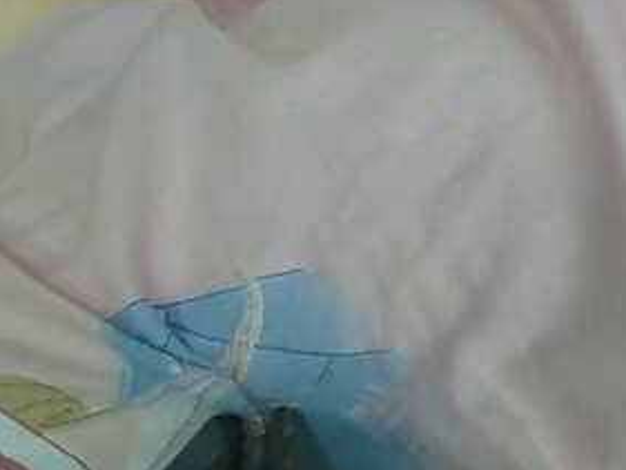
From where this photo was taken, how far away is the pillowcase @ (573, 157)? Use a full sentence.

The distance from the camera to the pillowcase @ (573, 157) is 0.149 metres.

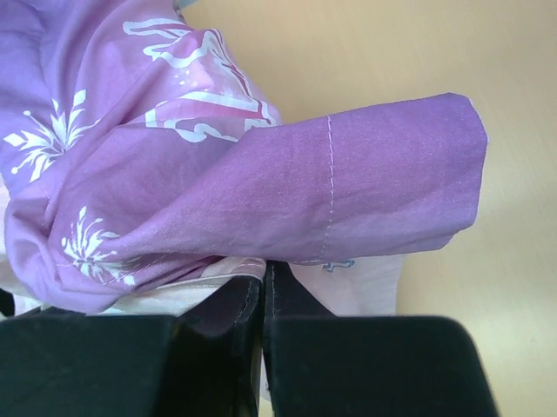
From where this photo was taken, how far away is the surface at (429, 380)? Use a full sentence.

The distance from the camera to the surface at (429, 380) is 0.030 metres.

